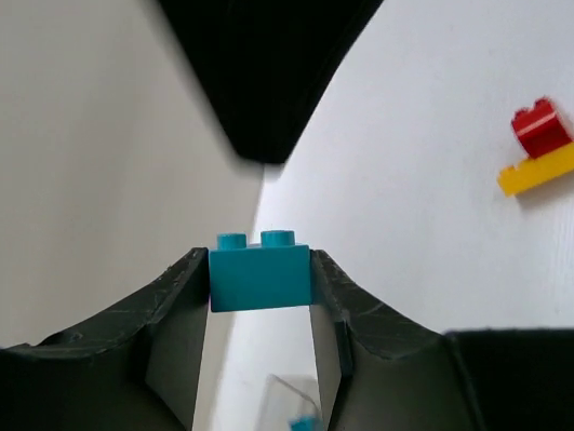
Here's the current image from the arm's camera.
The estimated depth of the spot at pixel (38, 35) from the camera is 19.0 inches.
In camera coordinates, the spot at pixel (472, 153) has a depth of 16.9 inches.
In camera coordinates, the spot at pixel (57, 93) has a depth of 19.6 inches.
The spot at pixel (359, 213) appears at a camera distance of 20.5 inches.
